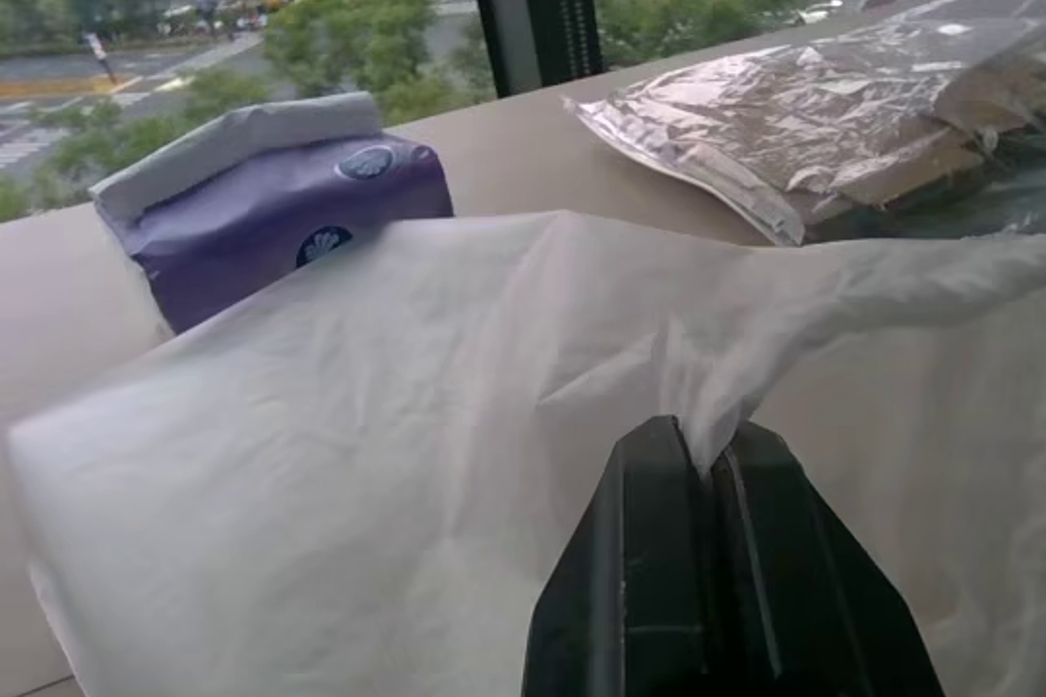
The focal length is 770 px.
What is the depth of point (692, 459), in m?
0.079
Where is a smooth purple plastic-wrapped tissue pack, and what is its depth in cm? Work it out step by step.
Location: (264, 194)
Edge pixels: (128, 255), (402, 137)
Size in the image = √((402 - 128)² + (255 - 137)²) = 298 px
Real size ≈ 11.7 cm
Depth = focal length · real size / size in the image = 770 · 11.7 / 298 = 30.2 cm
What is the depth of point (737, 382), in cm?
8.6
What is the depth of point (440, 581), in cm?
12.3
